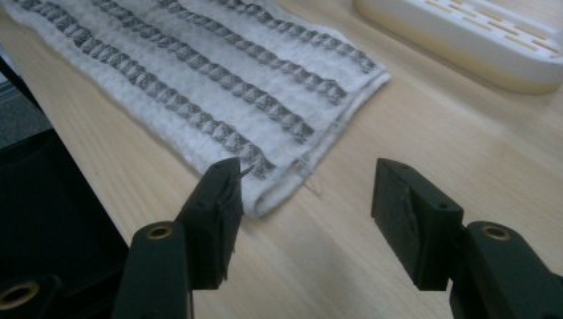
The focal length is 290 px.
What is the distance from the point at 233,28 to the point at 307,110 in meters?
0.104

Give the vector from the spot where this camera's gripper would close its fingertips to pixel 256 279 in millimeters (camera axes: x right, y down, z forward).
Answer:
(-20, 47, 16)

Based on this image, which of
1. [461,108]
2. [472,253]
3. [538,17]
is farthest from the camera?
[538,17]

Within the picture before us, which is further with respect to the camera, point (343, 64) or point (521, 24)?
point (521, 24)

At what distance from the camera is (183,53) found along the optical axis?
0.682 ft

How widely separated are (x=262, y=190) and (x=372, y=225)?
0.187ft

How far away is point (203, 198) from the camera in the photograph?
7.4 centimetres

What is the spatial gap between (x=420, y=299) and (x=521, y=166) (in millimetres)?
101

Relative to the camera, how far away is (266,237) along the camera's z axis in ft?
0.456

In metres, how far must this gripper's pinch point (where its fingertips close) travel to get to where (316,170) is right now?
0.048

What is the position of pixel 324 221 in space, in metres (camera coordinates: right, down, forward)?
(0.022, 0.031, 0.144)

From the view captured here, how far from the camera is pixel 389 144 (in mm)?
169

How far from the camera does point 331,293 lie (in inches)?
4.97

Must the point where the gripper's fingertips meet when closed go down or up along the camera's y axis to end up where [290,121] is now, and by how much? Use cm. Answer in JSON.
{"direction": "up", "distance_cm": 2.8}

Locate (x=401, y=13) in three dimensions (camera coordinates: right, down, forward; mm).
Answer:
(89, -107, 212)

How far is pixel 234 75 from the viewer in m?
0.195

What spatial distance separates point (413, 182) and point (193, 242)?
0.201 ft

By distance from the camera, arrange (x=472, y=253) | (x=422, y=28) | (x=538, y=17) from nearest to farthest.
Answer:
1. (x=472, y=253)
2. (x=422, y=28)
3. (x=538, y=17)

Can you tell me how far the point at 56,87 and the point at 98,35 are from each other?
0.180 feet

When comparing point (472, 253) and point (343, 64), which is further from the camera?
point (343, 64)

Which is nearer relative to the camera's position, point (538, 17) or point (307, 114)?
point (307, 114)

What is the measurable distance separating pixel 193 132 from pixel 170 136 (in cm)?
1.4

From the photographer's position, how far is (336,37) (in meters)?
0.208

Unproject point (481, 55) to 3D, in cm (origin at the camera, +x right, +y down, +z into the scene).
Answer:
(13.3, -6.9, 19.0)

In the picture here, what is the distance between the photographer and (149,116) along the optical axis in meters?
0.176

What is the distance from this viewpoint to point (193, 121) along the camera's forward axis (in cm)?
17.2

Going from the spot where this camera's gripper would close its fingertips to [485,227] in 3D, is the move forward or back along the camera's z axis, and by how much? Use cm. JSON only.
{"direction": "back", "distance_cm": 4.6}
